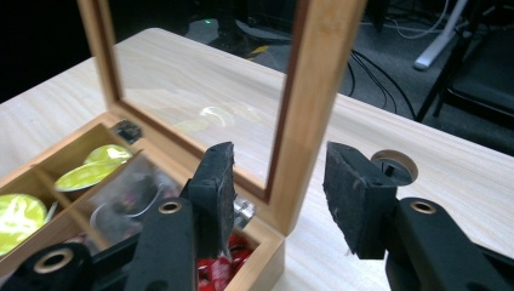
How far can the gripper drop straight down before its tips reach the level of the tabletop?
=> approximately 16.1 cm
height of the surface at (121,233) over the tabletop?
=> approximately 6.4 cm
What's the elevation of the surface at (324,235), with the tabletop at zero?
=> approximately 0.0 cm
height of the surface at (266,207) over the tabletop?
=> approximately 8.8 cm
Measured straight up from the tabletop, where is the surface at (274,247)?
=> approximately 7.5 cm
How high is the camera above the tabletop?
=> approximately 25.1 cm
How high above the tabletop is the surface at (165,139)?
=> approximately 8.9 cm
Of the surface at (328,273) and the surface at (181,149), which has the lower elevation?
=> the surface at (328,273)
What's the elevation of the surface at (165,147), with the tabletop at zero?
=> approximately 8.2 cm
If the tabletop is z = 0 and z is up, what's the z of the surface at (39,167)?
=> approximately 7.2 cm
